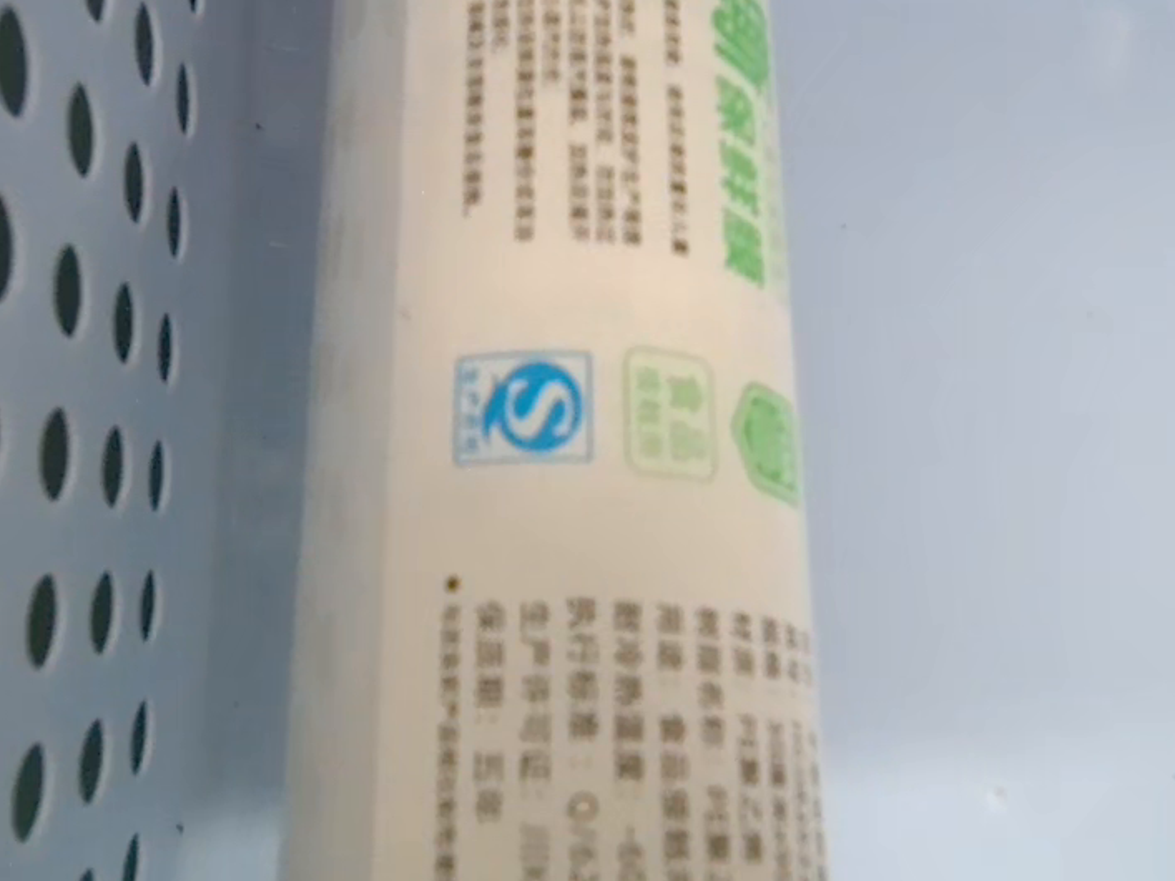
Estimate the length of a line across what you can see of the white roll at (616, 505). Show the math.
Physical size ≈ 4.0 cm
Opposite edges: (309, 505), (800, 505)
Size in the image = 800 - 309 = 491 px
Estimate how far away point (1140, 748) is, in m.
0.16
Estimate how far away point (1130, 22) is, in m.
0.17
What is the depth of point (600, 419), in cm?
8.8
